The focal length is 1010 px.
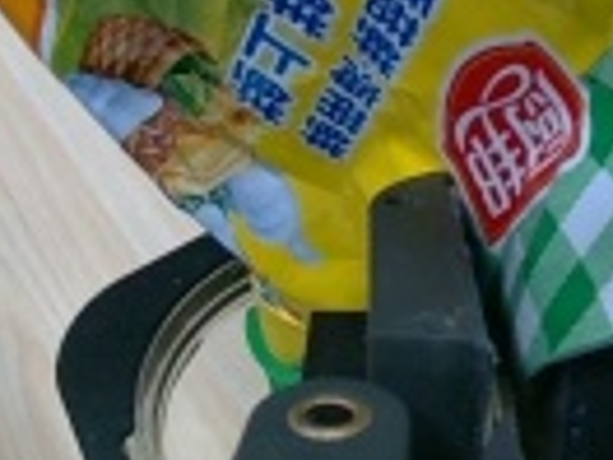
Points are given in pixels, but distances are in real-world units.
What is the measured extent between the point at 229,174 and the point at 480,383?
0.066 metres

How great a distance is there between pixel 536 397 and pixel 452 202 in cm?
2.2

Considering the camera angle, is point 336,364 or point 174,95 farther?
point 174,95

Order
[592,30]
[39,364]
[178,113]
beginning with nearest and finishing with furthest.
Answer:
[592,30] → [178,113] → [39,364]

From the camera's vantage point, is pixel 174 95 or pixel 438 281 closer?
pixel 438 281

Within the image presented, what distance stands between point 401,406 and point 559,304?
1.7cm

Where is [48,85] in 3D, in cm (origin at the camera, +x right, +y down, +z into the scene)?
(-9.2, -5.2, 37.0)

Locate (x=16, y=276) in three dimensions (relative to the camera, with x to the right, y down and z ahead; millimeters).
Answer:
(-86, 14, 310)

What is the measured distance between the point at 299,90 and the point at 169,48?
33 millimetres

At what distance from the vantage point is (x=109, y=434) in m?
0.162

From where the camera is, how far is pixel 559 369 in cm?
7.9

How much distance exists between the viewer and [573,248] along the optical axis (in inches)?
3.21

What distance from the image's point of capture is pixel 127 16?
0.138 metres

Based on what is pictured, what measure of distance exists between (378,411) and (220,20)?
69 millimetres

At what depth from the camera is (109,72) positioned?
146mm

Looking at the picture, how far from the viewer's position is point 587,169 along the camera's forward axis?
8.1 centimetres

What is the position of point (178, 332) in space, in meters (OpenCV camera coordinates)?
(-0.021, 0.017, 0.175)

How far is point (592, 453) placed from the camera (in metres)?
0.077

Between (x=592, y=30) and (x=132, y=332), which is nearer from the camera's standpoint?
(x=592, y=30)

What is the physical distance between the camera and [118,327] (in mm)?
177

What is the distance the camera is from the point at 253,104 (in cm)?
12.3

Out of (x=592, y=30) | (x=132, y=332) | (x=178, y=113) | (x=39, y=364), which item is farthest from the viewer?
(x=39, y=364)

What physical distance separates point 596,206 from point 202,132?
6.6cm
